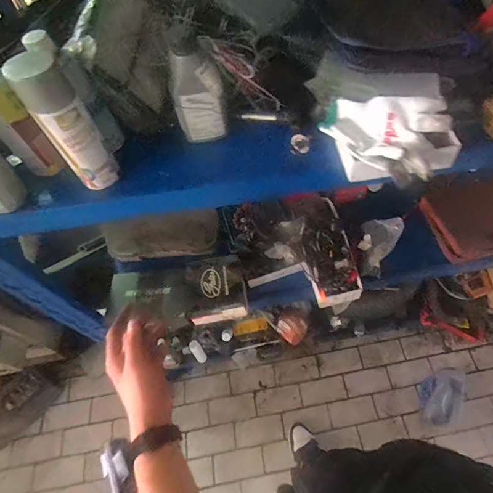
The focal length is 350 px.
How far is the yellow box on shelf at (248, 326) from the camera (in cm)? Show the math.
Edge pixels: (232, 330), (267, 321)
Physical span ≈ 14.8 cm
Apparent span = sqrt((267 - 232)^2 + (330 - 321)^2) = 36 px
Depth = focal length * physical span / apparent span = 350 * 14.8 / 36 = 143.9 cm
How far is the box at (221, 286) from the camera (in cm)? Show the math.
Edge pixels: (217, 258), (217, 322)
Physical span ≈ 18.1 cm
Apparent span = 322 - 258 = 64 px
Depth = focal length * physical span / apparent span = 350 * 18.1 / 64 = 99.0 cm
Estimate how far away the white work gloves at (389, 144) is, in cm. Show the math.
Edge pixels: (319, 130), (453, 130)
Physical span ≈ 21.4 cm
Apparent span = 453 - 319 = 134 px
Depth = focal length * physical span / apparent span = 350 * 21.4 / 134 = 55.9 cm
